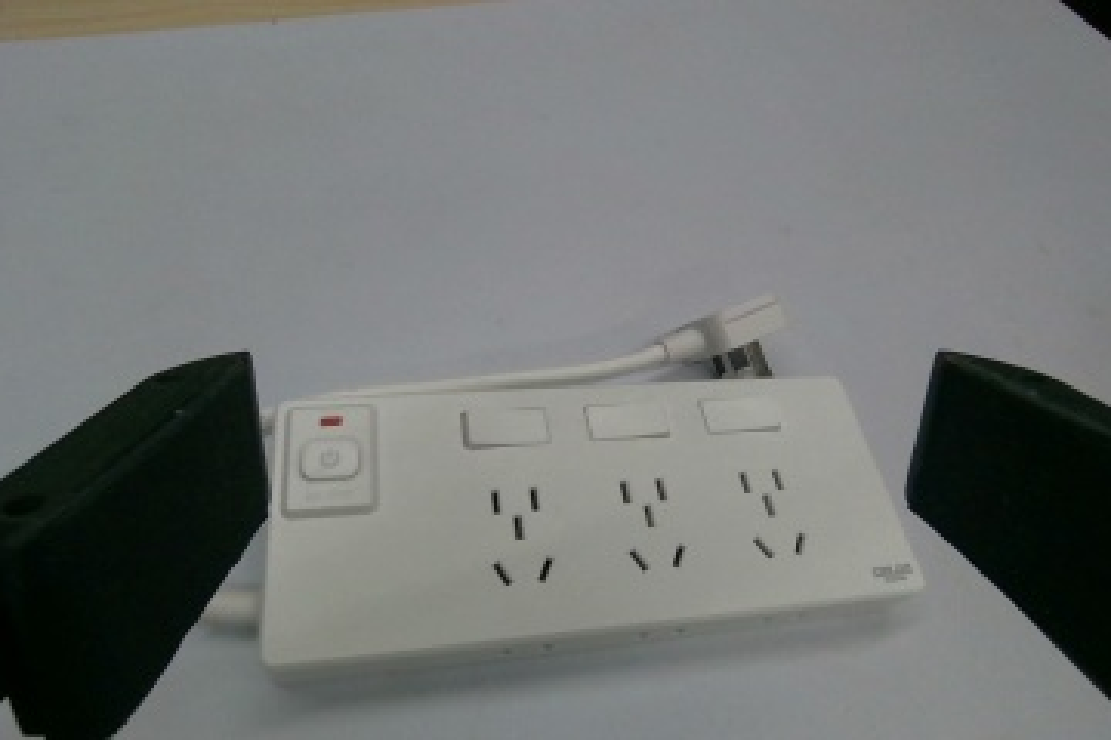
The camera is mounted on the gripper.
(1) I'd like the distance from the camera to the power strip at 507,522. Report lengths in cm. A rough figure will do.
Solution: 22
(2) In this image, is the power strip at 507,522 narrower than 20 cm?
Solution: Yes.
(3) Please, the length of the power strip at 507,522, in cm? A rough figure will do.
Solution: 21
